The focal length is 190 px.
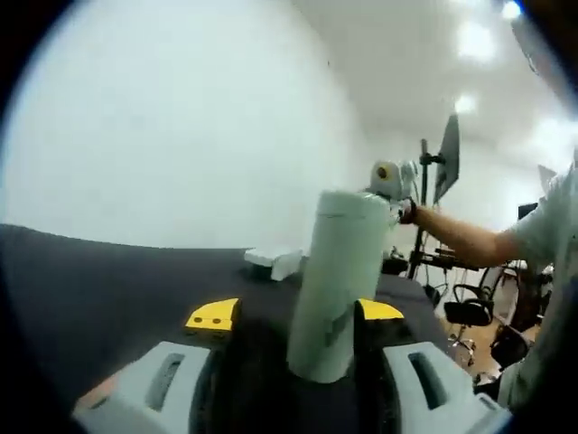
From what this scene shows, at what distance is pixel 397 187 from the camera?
310 mm

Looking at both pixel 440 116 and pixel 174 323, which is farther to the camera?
pixel 440 116

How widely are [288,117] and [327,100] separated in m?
0.636

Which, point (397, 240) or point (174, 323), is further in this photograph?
point (397, 240)

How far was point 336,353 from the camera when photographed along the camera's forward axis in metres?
0.122

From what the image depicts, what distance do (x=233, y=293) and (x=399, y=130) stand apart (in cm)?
285.5

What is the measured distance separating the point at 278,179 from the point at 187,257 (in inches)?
23.59

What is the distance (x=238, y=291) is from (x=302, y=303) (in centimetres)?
20.0

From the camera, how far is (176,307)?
0.621ft

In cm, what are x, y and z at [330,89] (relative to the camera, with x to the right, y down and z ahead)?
(32.4, -107.8, 134.4)

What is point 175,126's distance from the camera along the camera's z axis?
43.1 centimetres

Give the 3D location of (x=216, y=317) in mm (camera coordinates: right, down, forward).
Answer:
(-38, 50, 80)

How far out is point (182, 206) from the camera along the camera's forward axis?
1.671ft

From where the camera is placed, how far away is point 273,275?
0.393 m

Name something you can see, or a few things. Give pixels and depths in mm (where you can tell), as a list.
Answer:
- black table [108, 281]
- tall pale-green cup [336, 281]: 126 mm
- stand [424, 185]: 821 mm

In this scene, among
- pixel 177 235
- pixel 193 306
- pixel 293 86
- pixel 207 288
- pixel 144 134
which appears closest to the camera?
pixel 193 306

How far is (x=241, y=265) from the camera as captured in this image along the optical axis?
0.487 meters

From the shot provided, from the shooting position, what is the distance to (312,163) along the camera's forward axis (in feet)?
3.922
